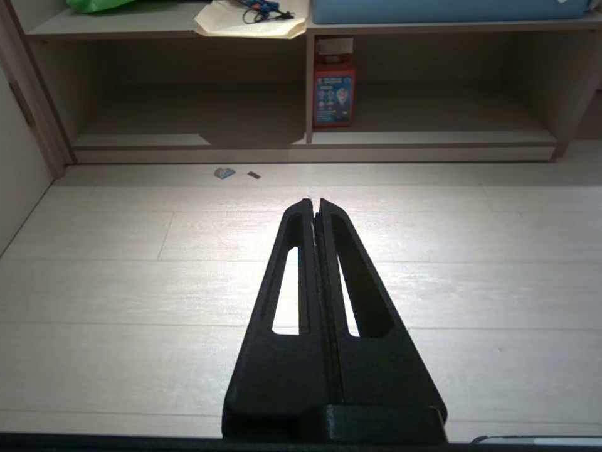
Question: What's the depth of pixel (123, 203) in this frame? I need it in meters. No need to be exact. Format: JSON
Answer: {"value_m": 1.18}

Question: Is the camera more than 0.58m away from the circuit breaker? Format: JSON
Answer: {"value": null}

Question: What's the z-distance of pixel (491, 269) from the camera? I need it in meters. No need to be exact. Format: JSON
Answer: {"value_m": 1.02}

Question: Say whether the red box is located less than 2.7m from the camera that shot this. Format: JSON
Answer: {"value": true}

